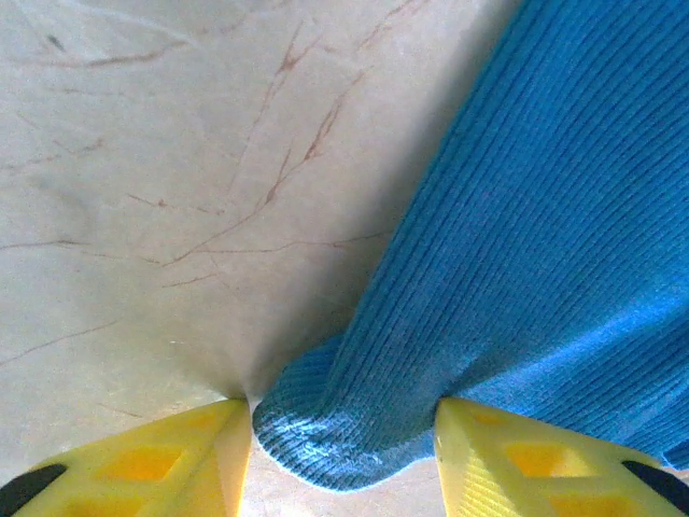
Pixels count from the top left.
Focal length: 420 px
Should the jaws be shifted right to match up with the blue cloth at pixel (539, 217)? Yes
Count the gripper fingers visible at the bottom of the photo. Two fingers
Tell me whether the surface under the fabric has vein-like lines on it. Yes, it does
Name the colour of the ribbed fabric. The ribbed fabric is blue.
